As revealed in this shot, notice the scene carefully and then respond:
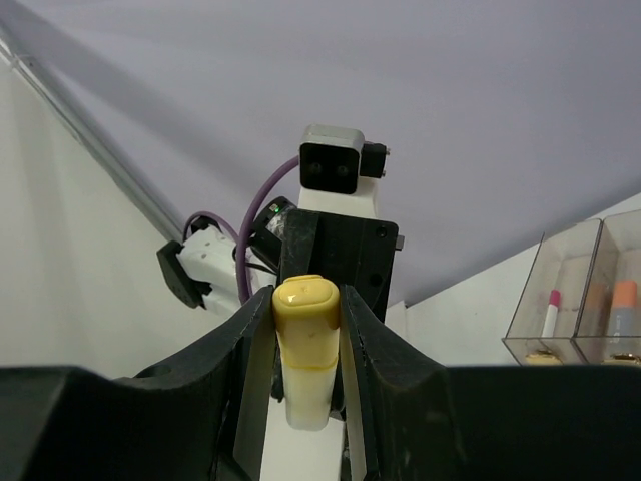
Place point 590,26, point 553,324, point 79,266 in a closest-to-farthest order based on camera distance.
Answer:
point 553,324 → point 590,26 → point 79,266

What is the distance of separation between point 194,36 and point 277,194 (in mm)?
294

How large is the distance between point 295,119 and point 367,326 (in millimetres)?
623

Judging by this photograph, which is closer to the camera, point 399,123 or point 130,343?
point 399,123

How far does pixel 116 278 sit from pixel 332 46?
652mm

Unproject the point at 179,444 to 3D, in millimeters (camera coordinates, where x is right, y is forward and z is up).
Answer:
(-19, 53, -27)

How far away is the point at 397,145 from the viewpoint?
67.0 centimetres

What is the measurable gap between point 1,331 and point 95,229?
351 millimetres

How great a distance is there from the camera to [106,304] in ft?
2.938

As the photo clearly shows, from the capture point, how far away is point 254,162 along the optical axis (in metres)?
0.725

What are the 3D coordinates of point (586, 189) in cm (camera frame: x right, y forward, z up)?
(43.8, 65.0, 8.9)

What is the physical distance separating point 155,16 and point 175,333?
658 mm

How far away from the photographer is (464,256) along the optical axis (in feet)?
2.435

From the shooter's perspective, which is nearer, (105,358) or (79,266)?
(79,266)

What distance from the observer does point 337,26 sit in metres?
0.600

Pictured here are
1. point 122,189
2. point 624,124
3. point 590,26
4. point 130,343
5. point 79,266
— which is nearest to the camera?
point 590,26

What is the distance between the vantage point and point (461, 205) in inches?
27.53

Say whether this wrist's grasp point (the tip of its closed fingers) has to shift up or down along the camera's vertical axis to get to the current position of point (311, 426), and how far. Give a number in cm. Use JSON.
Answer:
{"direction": "down", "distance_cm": 7.0}

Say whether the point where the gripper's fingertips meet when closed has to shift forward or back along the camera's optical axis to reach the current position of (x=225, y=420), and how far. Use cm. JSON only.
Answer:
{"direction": "back", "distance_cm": 8.3}

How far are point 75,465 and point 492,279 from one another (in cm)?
72.0

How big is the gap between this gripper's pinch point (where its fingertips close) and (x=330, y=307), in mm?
17

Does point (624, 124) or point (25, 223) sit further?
point (25, 223)

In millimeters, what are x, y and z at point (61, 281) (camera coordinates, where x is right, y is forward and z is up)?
(-581, 871, -84)

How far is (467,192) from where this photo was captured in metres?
0.687

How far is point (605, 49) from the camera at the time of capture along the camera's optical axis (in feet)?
1.832

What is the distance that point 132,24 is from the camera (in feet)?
2.121

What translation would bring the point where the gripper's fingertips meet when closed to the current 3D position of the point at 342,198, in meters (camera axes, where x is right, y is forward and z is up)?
(0.019, 0.131, 0.050)
